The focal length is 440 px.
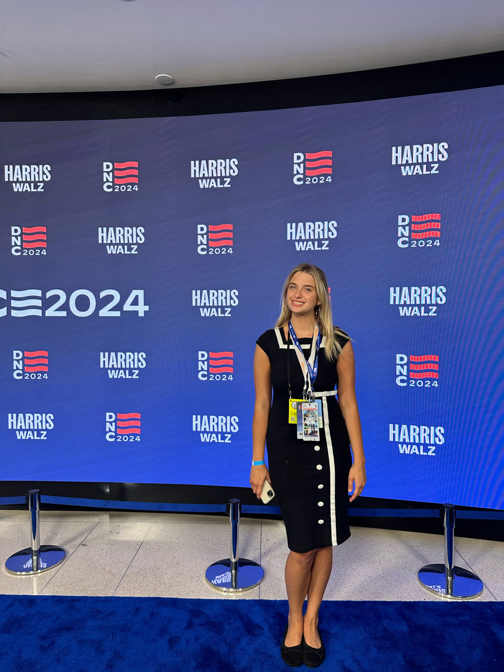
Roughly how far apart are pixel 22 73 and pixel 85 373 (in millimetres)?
2019

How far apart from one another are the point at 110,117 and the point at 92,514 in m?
2.89

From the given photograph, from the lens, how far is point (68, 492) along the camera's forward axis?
327 centimetres

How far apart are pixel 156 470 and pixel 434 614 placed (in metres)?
1.86

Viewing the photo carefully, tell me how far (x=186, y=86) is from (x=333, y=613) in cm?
328

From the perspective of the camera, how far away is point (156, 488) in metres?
3.17

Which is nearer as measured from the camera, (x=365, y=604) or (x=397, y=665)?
(x=397, y=665)

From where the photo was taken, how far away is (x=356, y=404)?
5.89ft

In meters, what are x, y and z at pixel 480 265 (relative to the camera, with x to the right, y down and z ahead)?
(1.41, -0.43, 2.70)

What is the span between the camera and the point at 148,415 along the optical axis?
3.05 m

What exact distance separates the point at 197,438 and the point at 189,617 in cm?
114

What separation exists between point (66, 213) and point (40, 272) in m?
0.44

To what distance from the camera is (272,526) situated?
3.09 metres

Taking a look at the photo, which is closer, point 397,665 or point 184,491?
point 397,665

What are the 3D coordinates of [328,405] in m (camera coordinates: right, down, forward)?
(0.31, 0.28, 1.78)

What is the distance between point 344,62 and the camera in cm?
276

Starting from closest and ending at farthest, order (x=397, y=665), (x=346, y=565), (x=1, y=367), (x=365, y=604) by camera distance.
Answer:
(x=397, y=665), (x=365, y=604), (x=346, y=565), (x=1, y=367)

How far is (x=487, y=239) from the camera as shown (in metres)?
2.68

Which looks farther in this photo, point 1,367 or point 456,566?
point 1,367

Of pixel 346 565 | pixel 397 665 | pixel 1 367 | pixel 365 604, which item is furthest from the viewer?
pixel 1 367

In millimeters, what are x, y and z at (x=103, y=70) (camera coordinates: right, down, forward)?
(-961, -1721, 2846)

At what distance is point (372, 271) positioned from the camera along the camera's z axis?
2844mm

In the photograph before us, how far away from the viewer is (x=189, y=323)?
118 inches
